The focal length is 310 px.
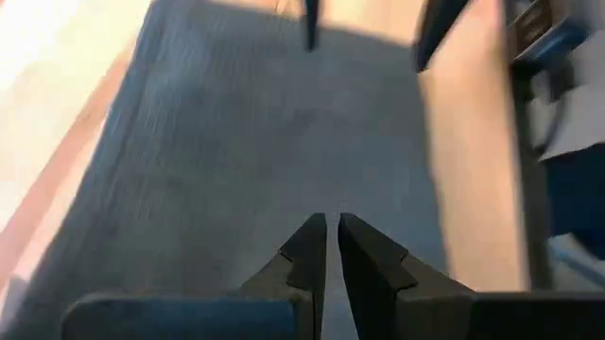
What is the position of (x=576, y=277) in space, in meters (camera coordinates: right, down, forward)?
(0.174, 0.067, 0.194)

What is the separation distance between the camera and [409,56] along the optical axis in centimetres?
25.5

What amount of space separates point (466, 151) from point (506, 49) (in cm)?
11.9

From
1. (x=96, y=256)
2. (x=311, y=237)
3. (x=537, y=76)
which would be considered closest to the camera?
(x=311, y=237)

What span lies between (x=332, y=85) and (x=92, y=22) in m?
0.18

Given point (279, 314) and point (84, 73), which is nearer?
point (279, 314)

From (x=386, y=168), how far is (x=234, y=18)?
0.550 feet

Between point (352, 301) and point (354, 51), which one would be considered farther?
point (354, 51)

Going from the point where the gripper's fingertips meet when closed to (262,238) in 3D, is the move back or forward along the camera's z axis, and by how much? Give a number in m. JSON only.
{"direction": "forward", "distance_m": 0.070}

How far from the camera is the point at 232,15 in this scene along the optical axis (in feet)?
0.80

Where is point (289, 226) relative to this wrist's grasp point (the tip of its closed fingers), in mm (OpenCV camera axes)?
(-19, 13, 75)

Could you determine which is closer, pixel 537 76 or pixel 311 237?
pixel 311 237

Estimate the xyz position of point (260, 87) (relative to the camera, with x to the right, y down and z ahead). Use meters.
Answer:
(-0.032, -0.062, 0.220)

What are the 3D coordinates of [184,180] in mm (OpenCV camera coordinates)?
(-73, 5, 186)

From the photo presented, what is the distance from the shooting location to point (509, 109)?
0.24 metres

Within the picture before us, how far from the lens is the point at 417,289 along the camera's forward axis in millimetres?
57

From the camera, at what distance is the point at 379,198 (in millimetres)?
200

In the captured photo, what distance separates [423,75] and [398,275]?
0.22 meters

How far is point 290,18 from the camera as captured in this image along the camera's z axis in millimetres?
252

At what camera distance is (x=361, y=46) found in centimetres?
25.1

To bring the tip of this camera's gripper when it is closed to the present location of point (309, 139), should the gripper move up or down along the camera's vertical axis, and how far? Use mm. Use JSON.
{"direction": "up", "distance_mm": 42}

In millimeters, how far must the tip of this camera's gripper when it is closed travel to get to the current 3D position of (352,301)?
28

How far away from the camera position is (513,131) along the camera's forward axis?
0.24 m

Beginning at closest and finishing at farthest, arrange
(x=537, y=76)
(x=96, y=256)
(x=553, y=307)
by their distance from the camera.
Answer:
(x=553, y=307) → (x=96, y=256) → (x=537, y=76)

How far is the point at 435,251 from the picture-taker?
191mm

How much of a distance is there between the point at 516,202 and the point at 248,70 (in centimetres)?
21.3

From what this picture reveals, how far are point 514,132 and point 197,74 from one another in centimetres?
24.4
